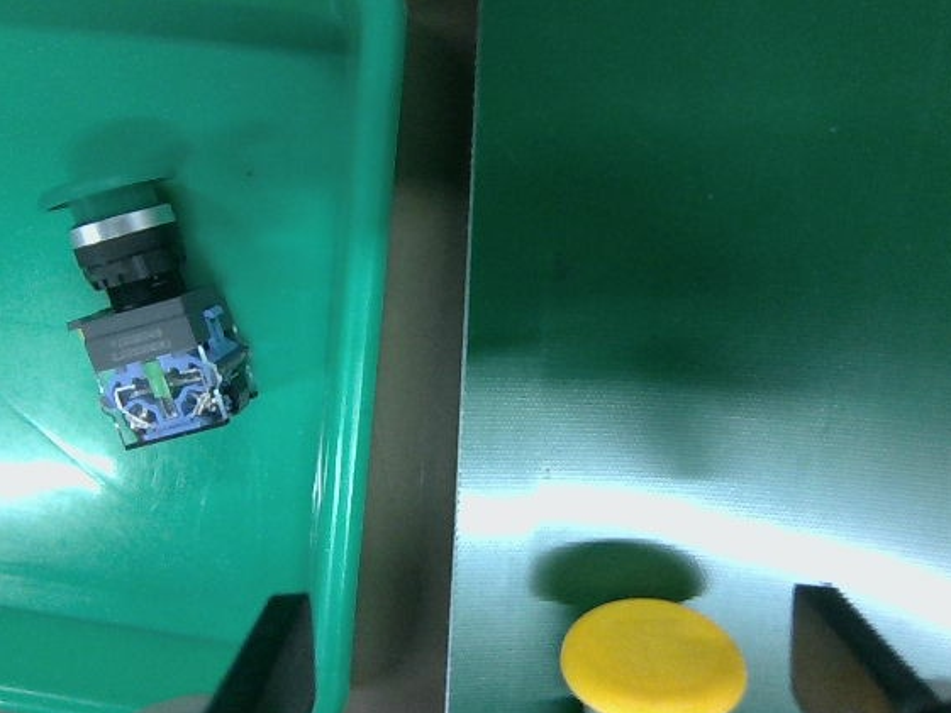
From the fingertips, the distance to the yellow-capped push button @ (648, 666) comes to 2.9cm.
